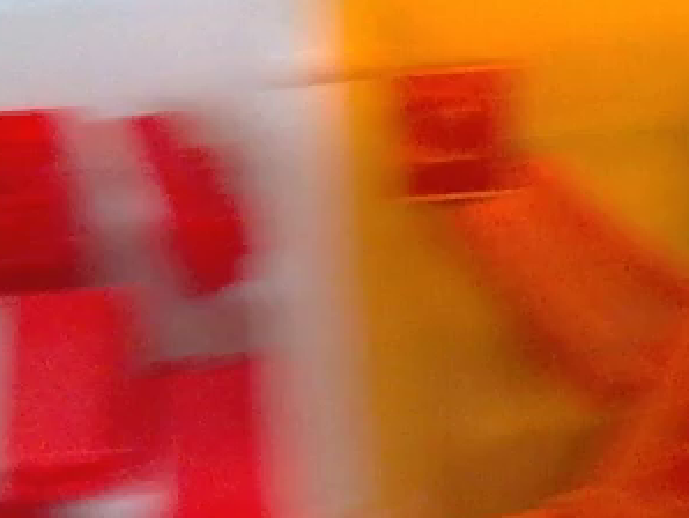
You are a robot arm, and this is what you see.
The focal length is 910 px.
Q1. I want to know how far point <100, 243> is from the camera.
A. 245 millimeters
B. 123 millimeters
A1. A.

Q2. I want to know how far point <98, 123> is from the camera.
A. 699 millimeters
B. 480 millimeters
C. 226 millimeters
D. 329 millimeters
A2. C.

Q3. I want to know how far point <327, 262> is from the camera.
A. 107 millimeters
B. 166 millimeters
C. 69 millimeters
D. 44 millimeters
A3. B.

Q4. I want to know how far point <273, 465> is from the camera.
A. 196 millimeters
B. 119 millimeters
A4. A.

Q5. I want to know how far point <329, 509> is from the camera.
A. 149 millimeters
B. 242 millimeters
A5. A.

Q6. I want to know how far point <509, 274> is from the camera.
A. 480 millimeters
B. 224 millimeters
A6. B.

